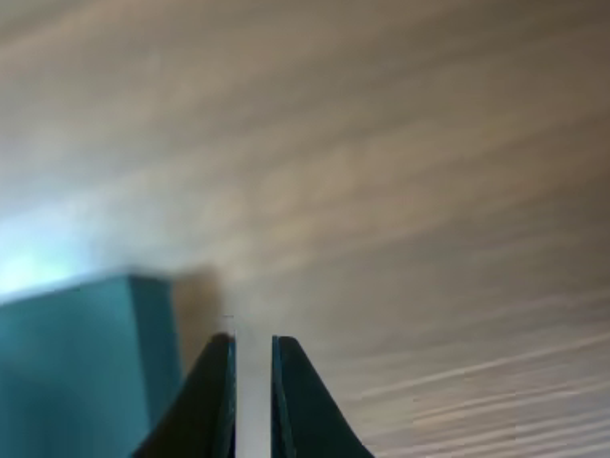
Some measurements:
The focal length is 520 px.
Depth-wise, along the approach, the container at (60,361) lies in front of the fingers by 26.3 centimeters.
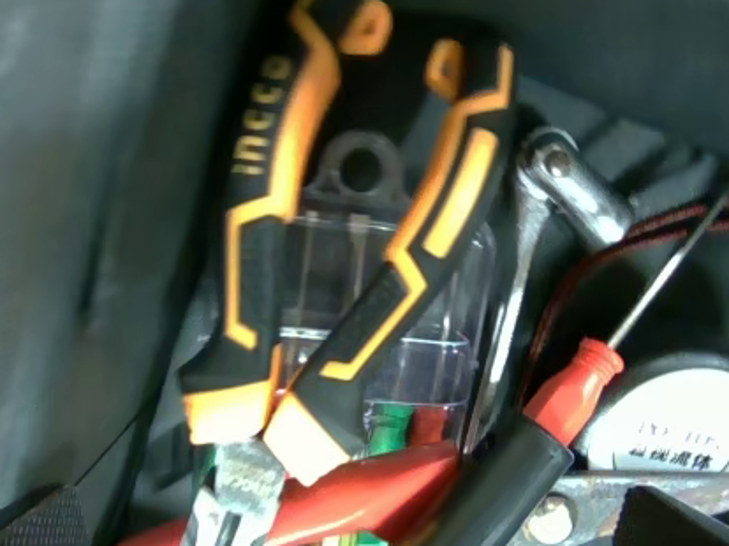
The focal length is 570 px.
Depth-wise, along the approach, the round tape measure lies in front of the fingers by 3.9 centimeters.
